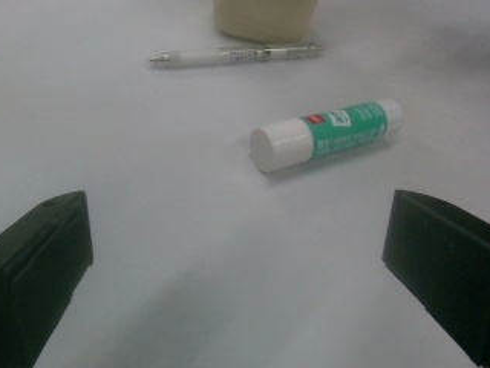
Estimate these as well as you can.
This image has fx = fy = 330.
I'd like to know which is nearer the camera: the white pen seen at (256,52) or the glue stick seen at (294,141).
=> Between the white pen seen at (256,52) and the glue stick seen at (294,141), the one that comes first in depth is the glue stick.
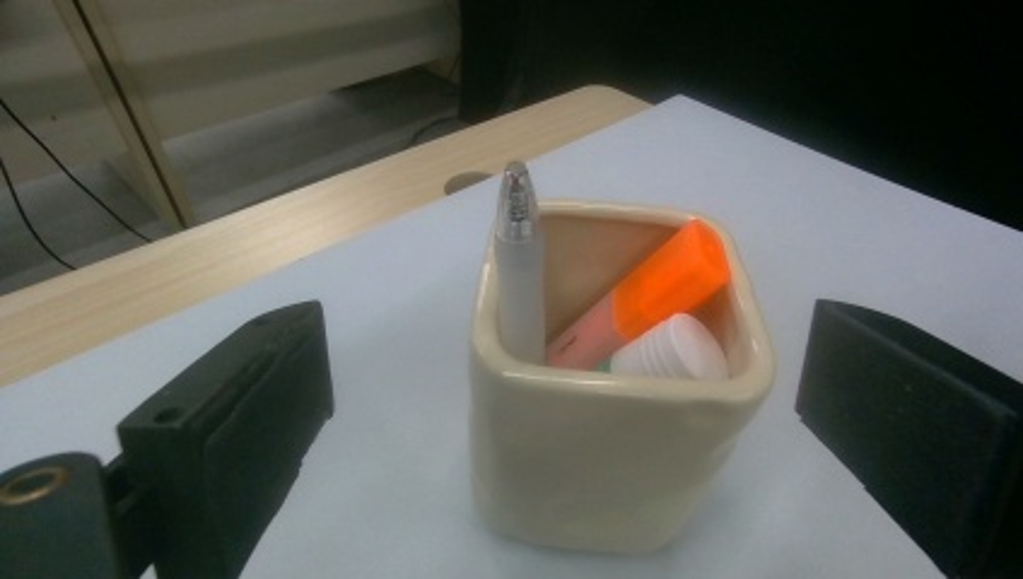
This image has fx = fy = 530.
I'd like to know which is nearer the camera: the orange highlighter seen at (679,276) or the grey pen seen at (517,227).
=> Between the orange highlighter seen at (679,276) and the grey pen seen at (517,227), the one that comes first in depth is the grey pen.
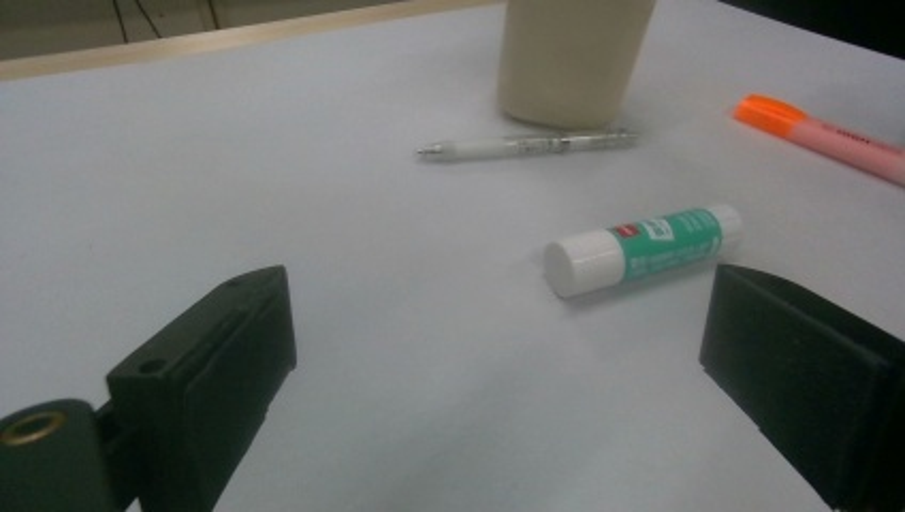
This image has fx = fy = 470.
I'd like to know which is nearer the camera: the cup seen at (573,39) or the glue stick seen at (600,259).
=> Between the cup seen at (573,39) and the glue stick seen at (600,259), the one that comes first in depth is the glue stick.
